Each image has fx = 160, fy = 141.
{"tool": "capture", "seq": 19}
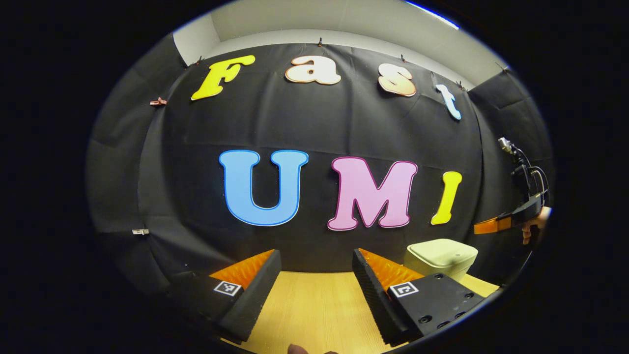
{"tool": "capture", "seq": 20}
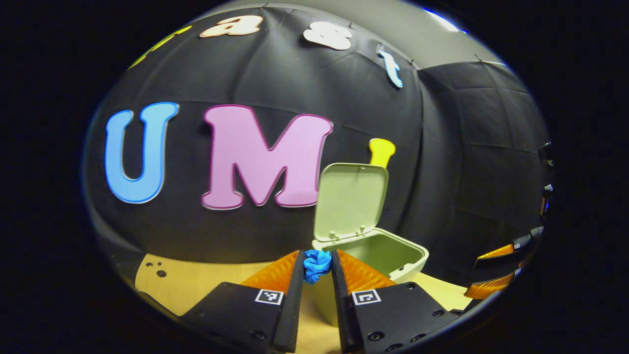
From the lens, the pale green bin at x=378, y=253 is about 14.3 in away.
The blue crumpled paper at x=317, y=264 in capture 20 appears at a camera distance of 4.6 in.
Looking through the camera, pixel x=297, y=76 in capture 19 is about 20.7 in away.
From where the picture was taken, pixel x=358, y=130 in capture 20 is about 19.9 in away.
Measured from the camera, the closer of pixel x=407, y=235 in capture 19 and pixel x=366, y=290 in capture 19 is pixel x=366, y=290 in capture 19.
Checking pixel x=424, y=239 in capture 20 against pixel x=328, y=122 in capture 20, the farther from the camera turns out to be pixel x=424, y=239 in capture 20.
